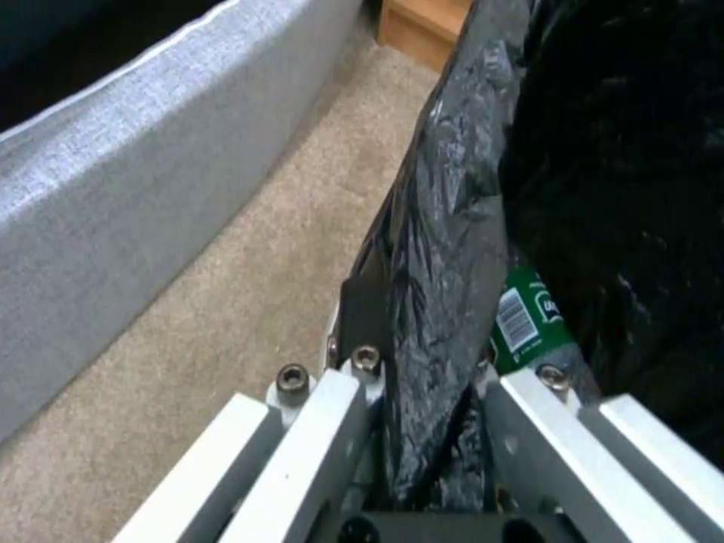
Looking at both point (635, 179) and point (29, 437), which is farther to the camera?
point (29, 437)

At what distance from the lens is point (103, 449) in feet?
1.10

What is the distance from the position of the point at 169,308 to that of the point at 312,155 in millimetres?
246

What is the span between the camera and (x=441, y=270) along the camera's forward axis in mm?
100

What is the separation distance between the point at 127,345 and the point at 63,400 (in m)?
0.06

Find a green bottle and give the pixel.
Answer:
(529, 320)

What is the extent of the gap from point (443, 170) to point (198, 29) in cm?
30.1

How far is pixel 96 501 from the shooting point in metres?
0.32

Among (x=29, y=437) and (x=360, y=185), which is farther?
(x=360, y=185)

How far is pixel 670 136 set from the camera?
0.610 ft

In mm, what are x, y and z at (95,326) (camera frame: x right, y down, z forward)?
(-251, 39, 343)

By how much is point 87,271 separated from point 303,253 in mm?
222

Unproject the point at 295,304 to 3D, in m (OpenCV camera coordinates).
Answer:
(-0.077, 0.029, 0.427)

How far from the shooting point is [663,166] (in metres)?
0.19

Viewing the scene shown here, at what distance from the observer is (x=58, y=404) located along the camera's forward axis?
1.130 feet

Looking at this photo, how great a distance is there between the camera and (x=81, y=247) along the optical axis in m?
0.28

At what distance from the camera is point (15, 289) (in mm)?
258

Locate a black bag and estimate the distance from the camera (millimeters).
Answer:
[445, 225], 101 millimeters

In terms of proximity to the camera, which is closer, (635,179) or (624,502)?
(624,502)
